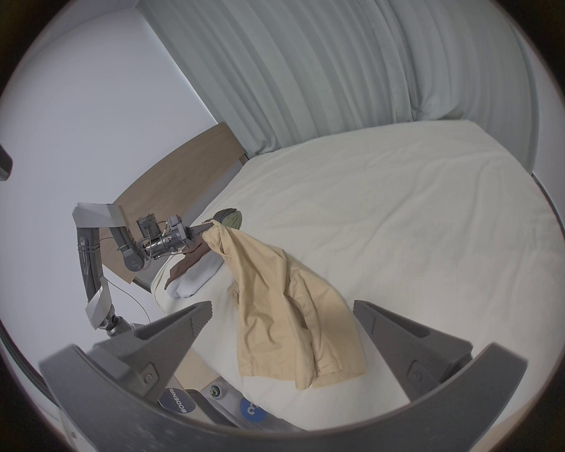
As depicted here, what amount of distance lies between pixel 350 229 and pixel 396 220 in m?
0.13

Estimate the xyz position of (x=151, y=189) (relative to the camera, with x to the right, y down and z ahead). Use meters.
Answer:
(-0.867, -0.246, 0.800)

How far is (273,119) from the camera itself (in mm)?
1135

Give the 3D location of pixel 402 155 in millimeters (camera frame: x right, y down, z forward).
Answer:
(525, -307, 521)

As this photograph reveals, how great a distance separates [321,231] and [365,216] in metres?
0.14

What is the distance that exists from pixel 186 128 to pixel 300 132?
981 millimetres

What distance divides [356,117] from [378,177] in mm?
743

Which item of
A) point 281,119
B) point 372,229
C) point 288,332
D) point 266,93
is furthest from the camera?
point 281,119

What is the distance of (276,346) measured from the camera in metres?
0.28

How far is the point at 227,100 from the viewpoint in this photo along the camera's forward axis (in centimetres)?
105.8

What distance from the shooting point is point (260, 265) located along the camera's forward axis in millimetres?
381

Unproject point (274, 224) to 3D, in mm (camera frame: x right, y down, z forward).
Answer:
(-31, -8, 589)

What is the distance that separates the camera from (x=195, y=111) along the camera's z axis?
1.08m

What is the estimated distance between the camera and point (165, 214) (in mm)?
883

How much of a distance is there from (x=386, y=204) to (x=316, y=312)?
370 millimetres

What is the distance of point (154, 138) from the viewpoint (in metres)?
0.84

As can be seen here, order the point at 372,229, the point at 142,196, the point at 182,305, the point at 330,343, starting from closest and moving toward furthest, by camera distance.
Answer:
the point at 330,343
the point at 372,229
the point at 182,305
the point at 142,196

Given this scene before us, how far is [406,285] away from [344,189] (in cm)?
39.0

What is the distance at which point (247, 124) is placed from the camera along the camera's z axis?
47.59 inches

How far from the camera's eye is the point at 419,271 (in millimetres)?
248

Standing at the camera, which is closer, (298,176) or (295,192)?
(295,192)

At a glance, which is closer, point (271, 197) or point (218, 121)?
point (271, 197)

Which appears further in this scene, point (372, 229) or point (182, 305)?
point (182, 305)
